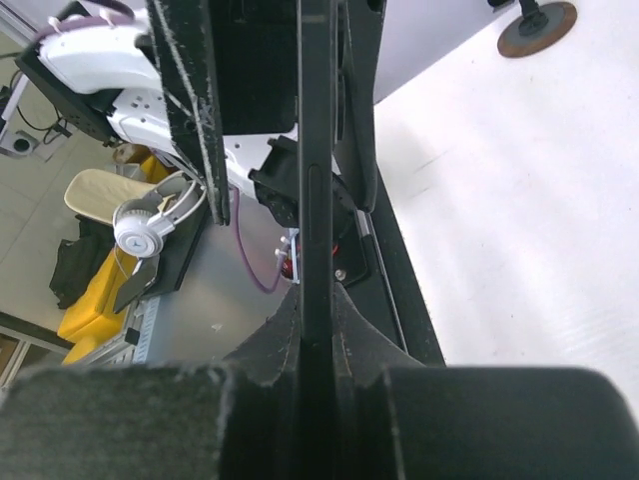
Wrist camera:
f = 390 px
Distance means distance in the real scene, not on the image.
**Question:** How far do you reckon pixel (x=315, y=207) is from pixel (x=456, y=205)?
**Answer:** 38.2 centimetres

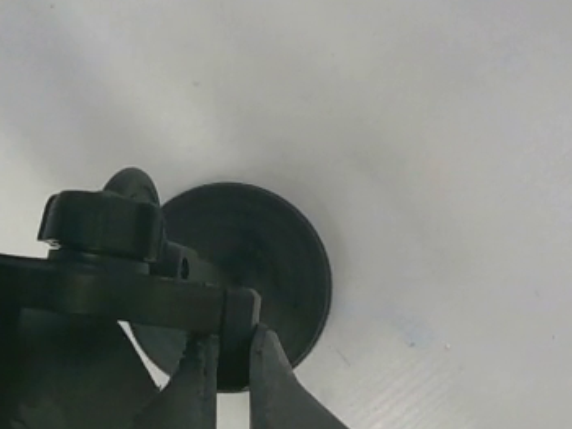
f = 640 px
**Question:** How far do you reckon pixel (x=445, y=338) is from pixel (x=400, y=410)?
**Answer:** 4.5 centimetres

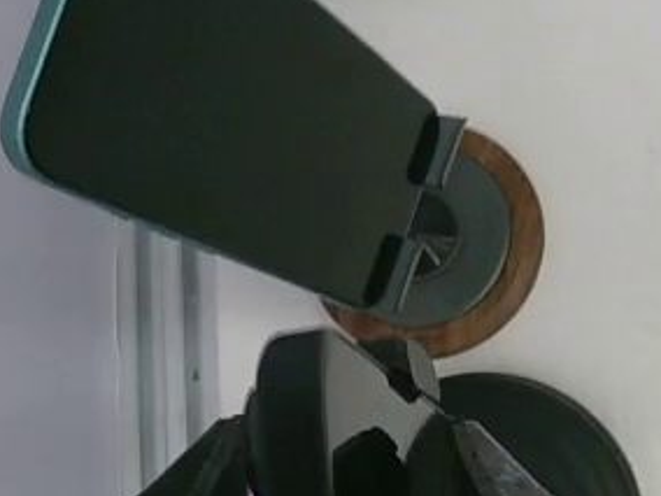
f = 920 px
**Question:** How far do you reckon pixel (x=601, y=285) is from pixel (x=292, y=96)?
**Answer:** 15.6 centimetres

